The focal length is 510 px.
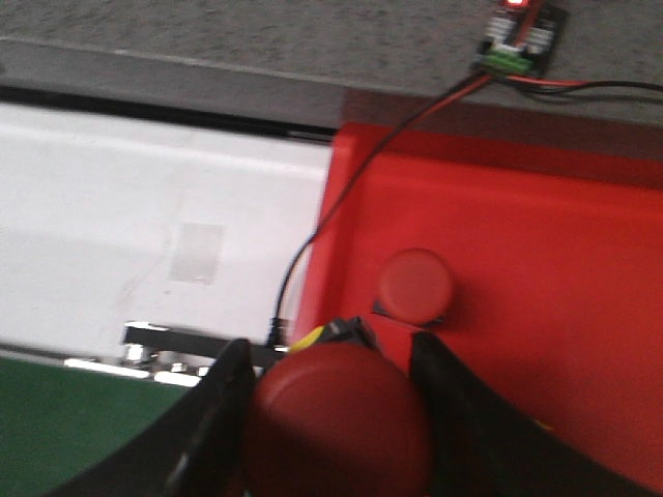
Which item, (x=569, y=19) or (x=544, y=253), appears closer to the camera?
(x=569, y=19)

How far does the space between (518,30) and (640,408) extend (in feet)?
0.72

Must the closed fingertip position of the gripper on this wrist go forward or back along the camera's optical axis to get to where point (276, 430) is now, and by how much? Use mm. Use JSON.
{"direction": "back", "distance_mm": 28}

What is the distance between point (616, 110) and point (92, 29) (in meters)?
0.27

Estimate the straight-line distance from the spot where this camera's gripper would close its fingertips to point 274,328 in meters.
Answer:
0.20

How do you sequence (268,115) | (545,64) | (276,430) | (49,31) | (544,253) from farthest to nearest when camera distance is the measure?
(268,115), (544,253), (49,31), (545,64), (276,430)

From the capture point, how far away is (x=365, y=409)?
8.9cm

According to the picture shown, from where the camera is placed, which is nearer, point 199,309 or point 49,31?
point 49,31

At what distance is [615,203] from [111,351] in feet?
1.08

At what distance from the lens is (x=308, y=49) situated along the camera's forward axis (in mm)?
260

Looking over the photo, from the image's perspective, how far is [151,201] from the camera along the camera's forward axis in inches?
13.80

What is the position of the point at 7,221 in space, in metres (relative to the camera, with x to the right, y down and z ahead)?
(-0.229, -0.012, 0.358)

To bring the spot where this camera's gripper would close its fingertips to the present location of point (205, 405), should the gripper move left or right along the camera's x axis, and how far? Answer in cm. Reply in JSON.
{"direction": "left", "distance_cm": 2.2}

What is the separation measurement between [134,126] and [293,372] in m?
0.33

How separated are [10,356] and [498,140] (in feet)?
0.93

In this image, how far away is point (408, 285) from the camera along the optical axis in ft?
0.79

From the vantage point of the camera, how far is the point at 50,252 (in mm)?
346

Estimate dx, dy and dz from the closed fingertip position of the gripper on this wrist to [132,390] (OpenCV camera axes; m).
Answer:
(-0.099, 0.043, 0.131)

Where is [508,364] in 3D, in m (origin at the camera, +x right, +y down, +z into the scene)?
(0.101, 0.074, 0.298)

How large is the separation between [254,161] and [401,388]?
281 millimetres

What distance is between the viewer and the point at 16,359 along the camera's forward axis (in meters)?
0.26

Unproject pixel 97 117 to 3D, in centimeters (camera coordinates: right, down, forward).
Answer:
(-17.4, -8.8, 37.5)

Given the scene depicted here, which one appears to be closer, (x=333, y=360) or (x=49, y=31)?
(x=333, y=360)

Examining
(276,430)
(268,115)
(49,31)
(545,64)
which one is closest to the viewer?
(276,430)

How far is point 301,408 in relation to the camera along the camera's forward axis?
0.09 m

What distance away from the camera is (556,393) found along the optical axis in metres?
0.29

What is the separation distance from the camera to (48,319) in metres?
0.33
